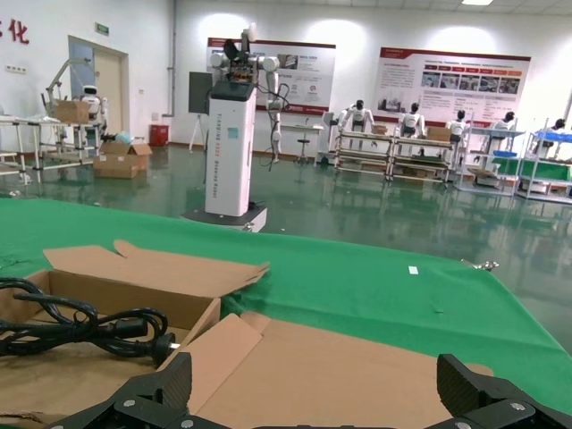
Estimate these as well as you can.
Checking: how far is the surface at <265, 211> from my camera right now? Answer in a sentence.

The depth of the surface at <265, 211> is 2.97 m.

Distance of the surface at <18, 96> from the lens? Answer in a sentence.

The depth of the surface at <18, 96> is 4.57 m.

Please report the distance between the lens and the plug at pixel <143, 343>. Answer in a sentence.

The distance between the lens and the plug at pixel <143, 343> is 0.38 m.

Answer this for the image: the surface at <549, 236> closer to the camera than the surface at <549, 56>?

yes

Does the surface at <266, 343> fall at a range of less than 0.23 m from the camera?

no

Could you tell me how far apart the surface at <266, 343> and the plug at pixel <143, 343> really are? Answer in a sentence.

The surface at <266, 343> and the plug at pixel <143, 343> are 0.14 m apart.

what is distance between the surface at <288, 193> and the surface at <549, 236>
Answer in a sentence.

In the real scene, the surface at <288, 193> and the surface at <549, 236> are separated by 2.96 m, point to point.

